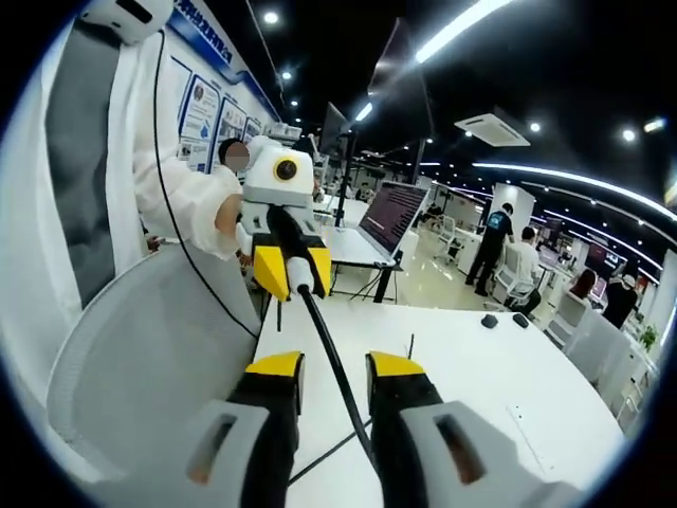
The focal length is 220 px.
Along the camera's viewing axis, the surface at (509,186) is 4.5 m out.
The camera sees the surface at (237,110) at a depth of 2.4 m.
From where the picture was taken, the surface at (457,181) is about 5.0 m away.
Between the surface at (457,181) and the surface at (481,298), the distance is 3.6 m.
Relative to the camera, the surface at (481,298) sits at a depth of 2.8 m.
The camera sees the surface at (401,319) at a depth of 0.6 m.
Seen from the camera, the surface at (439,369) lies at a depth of 0.4 m.
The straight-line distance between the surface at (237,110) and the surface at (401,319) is 3.2 m.
